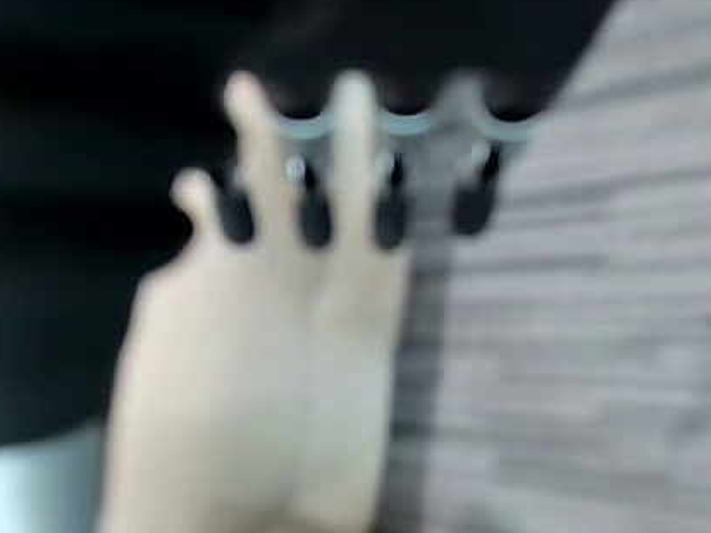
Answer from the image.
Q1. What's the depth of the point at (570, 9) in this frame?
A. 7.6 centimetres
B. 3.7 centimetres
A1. A.

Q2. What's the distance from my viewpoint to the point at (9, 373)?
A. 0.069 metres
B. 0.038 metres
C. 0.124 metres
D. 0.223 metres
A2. A.

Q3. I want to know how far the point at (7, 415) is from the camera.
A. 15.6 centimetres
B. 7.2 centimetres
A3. B.

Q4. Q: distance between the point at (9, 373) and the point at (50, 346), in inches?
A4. 0.2 inches.

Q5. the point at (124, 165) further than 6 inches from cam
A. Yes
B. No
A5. B.

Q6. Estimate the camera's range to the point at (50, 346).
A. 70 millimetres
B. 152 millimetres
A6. A.

